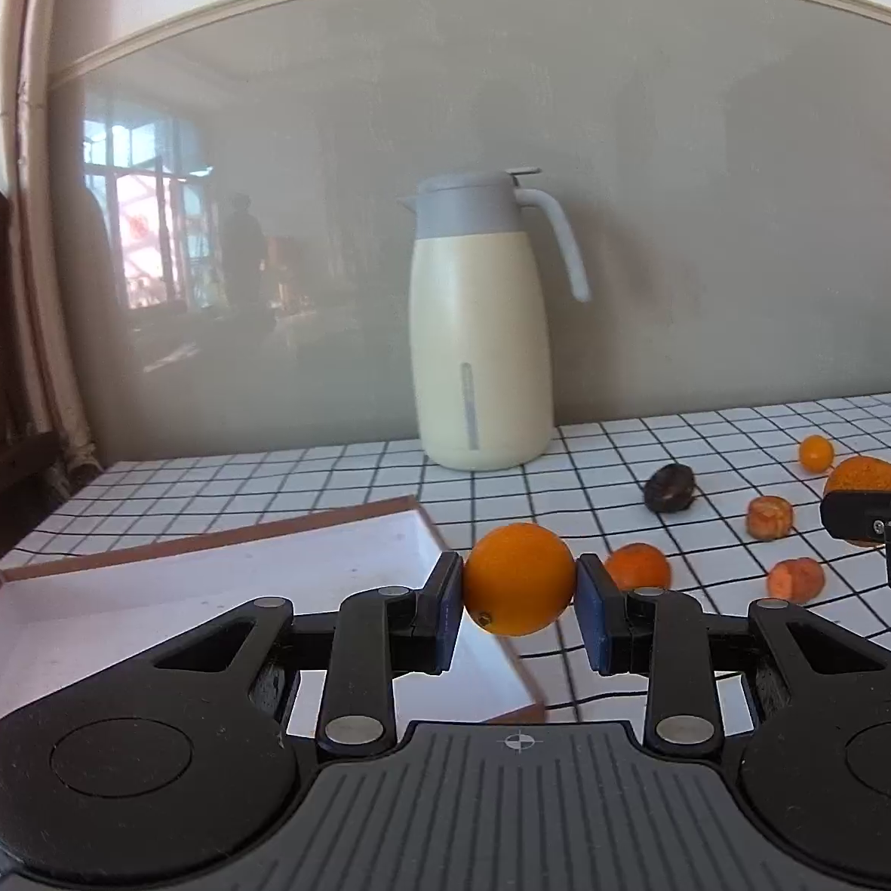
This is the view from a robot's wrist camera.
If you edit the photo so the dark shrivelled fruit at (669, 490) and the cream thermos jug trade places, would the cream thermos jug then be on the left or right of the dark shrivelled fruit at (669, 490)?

right

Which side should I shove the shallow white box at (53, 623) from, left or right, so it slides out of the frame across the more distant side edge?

left

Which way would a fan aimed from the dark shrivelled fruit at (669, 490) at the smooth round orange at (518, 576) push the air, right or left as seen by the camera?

left

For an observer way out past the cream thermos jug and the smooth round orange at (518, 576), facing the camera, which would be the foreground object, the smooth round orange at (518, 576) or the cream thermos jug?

the cream thermos jug

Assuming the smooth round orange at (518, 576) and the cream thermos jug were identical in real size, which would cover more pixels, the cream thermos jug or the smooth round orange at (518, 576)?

the smooth round orange

